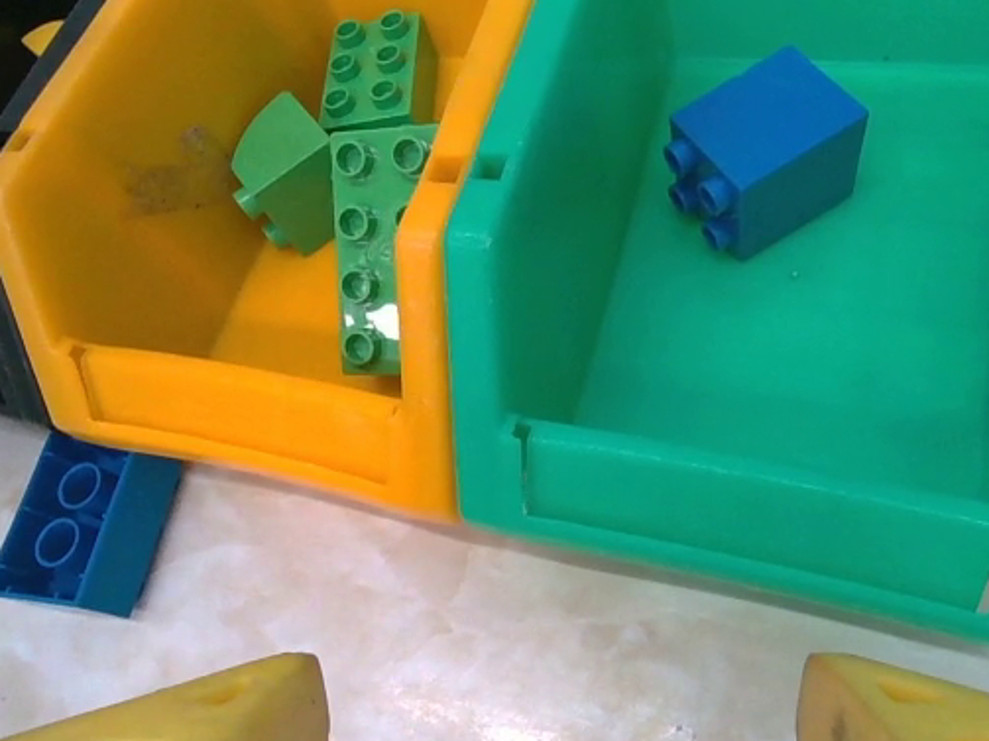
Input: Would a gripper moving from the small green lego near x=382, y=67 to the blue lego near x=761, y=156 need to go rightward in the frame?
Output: yes
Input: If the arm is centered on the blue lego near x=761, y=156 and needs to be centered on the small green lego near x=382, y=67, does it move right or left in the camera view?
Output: left
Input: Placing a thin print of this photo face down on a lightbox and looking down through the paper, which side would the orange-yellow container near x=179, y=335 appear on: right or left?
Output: right
